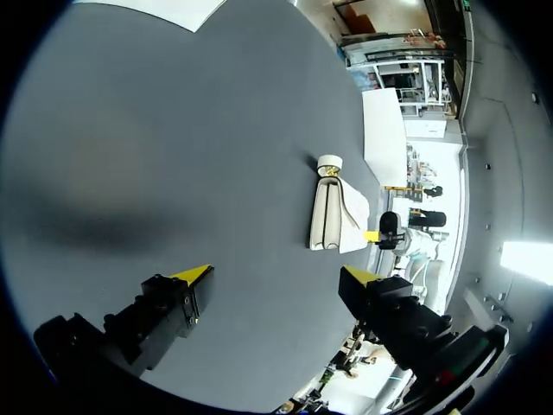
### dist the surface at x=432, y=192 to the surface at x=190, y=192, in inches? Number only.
228.2

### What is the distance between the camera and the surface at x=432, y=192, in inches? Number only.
148.8

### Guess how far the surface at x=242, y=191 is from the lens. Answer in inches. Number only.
8.5

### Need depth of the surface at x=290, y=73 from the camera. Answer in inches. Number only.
10.3

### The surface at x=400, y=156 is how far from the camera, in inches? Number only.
19.3

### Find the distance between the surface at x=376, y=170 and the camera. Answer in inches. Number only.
24.4

